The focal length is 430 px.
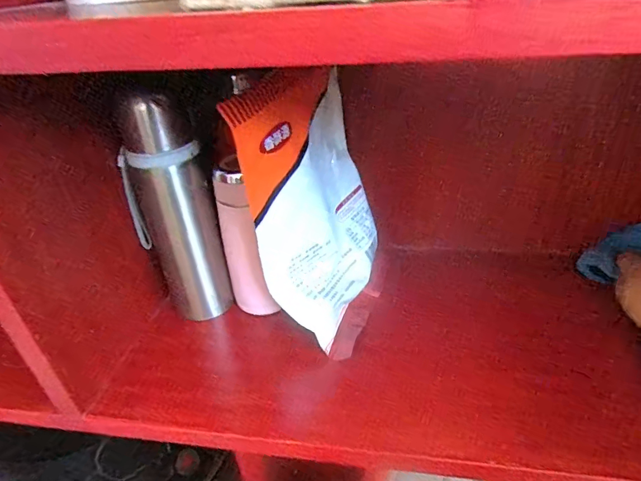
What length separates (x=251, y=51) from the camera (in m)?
0.185

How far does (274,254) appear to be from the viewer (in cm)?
37.9

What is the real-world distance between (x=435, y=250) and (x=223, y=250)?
0.801ft

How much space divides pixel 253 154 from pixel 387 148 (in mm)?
221

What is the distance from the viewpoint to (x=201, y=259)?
447 mm

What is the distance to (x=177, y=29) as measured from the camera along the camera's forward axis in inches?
7.06

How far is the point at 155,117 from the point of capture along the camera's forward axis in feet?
1.192

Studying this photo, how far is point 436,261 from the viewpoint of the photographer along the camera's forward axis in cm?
49.9

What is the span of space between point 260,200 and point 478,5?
217mm

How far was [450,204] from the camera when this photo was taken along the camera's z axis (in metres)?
0.500

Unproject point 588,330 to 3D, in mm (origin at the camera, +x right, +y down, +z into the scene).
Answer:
(262, 88, 419)

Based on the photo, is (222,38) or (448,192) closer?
(222,38)

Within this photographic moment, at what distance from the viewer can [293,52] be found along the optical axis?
7.18 inches

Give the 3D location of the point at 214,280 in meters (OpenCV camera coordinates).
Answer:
(-0.114, 0.043, 0.460)

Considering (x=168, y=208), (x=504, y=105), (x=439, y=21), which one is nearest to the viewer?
(x=439, y=21)

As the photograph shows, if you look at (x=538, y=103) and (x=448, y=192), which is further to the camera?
(x=448, y=192)

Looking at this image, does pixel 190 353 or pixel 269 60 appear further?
pixel 190 353

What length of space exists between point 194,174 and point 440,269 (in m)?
0.288

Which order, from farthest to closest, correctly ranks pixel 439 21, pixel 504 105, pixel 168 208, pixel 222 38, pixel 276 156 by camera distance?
pixel 504 105 → pixel 168 208 → pixel 276 156 → pixel 222 38 → pixel 439 21

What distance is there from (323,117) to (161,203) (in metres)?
0.182

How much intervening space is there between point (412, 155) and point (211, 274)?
26.2cm

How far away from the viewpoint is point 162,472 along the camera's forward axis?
0.564 metres

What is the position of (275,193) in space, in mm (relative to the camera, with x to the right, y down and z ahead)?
(-37, -38, 351)
